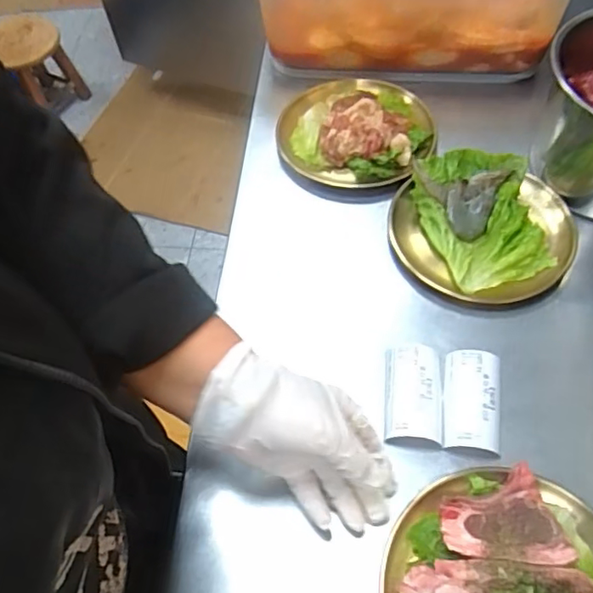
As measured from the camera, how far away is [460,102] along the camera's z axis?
0.66 metres

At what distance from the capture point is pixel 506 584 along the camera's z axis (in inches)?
14.44

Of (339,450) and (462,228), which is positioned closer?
(339,450)

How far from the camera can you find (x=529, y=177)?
560mm

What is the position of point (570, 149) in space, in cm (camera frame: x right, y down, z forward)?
(26.2, -14.0, 55.2)

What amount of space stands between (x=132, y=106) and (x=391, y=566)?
1632 millimetres

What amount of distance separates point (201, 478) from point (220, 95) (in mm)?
1556

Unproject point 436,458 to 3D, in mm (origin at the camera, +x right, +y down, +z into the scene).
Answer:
(105, 122, 434)

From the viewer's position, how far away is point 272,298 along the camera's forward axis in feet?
2.19

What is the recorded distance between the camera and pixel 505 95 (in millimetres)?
652

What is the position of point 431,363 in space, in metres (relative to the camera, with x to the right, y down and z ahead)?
(0.107, 0.053, 0.457)

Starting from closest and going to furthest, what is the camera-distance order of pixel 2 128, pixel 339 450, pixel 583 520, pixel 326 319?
pixel 2 128 → pixel 339 450 → pixel 583 520 → pixel 326 319

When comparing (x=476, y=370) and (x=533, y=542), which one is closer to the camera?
(x=533, y=542)

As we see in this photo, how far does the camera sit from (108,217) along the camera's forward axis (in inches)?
13.65

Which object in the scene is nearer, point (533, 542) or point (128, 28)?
point (533, 542)

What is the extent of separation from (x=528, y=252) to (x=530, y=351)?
0.305 feet

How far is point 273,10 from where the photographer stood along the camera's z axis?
25.76 inches

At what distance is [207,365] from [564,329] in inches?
12.51

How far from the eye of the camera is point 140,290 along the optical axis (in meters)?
0.33

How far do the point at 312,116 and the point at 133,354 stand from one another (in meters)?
0.40

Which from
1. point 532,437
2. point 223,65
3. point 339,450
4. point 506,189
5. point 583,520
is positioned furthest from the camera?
point 223,65

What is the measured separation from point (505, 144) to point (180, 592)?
511mm

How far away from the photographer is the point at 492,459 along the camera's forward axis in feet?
1.40
